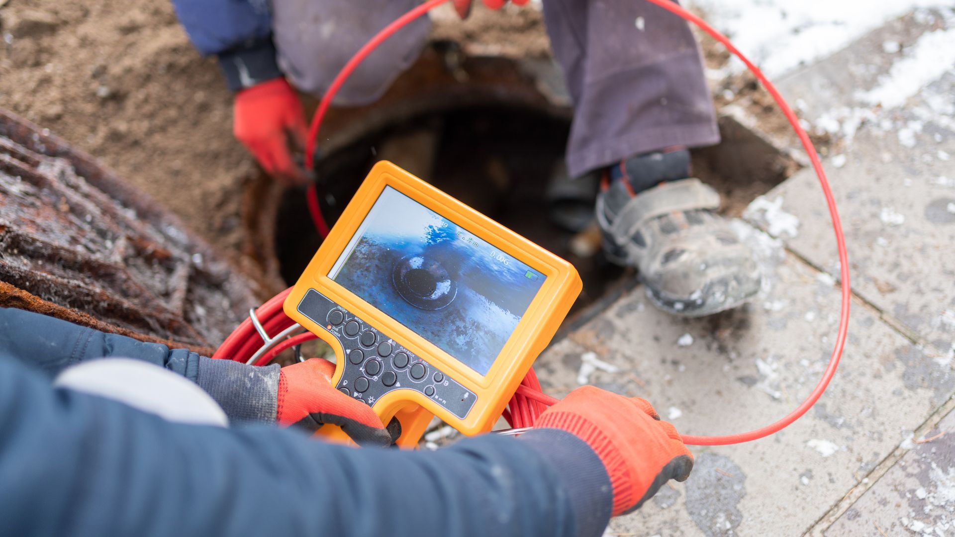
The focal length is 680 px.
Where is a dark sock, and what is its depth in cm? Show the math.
Pixel: (644, 175)
Edges: (604, 196), (689, 152)
Size in pixels = √((689 - 604)² + (196 - 152)²) = 96 px
True size ≈ 10.9 cm
Distance from the camera = focal length · true size / size in pixels = 680 · 10.9 / 96 = 77.2 cm
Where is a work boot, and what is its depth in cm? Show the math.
Pixel: (674, 235)
Edges: (617, 166), (733, 306)
Size in pixels = √((733 - 617)² + (306 - 166)²) = 182 px
True size ≈ 20.2 cm
Distance from the camera = focal length · true size / size in pixels = 680 · 20.2 / 182 = 75.5 cm
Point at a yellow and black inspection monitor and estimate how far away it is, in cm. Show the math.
Pixel: (430, 305)
Edges: (325, 242), (531, 362)
Size in pixels = √((531 - 325)² + (362 - 242)²) = 238 px
True size ≈ 20.7 cm
Distance from the camera = focal length · true size / size in pixels = 680 · 20.7 / 238 = 59.1 cm
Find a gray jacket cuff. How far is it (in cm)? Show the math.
Pixel: (240, 388)
Edges: (199, 369), (276, 405)
Size in pixels = √((276 - 199)² + (405 - 369)²) = 85 px
True size ≈ 6.9 cm
Distance from the camera = focal length · true size / size in pixels = 680 · 6.9 / 85 = 55.2 cm
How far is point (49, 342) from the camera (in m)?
0.493
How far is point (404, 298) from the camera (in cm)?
59.3
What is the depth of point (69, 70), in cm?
94.7
